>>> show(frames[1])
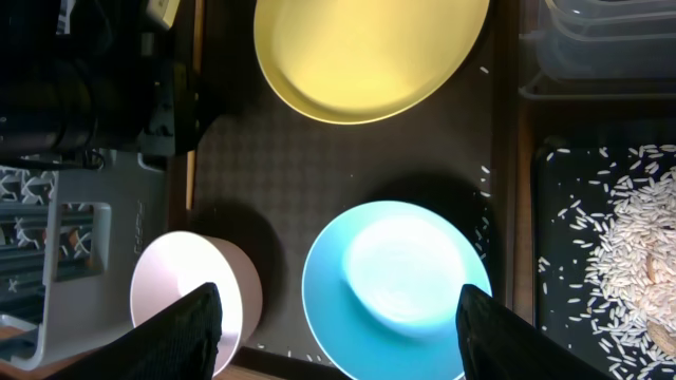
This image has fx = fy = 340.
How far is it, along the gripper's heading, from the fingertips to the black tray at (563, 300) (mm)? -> 98 mm or so.
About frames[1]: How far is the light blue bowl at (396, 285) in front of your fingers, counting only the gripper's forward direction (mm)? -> That'd be 130 mm.
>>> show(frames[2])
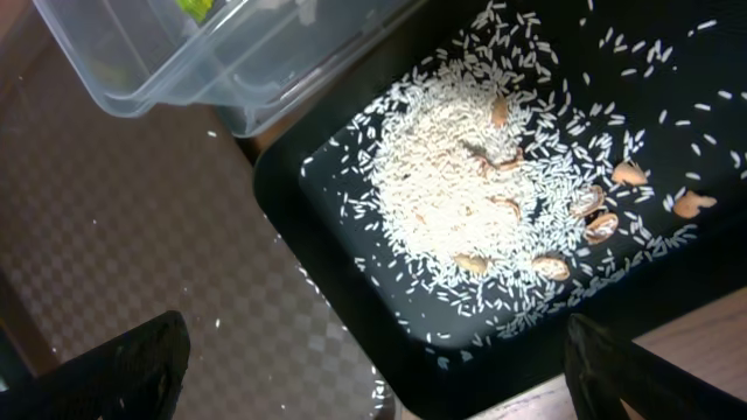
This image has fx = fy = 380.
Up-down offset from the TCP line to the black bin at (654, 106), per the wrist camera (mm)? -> You need 39 mm up.
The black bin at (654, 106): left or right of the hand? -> Should be right.
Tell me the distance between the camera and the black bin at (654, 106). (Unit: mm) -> Its depth is about 191 mm.
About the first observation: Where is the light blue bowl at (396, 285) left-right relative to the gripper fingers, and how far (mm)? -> Roughly 45 mm to the right.
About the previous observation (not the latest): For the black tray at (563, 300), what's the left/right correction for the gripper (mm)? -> Something like 146 mm to the right.
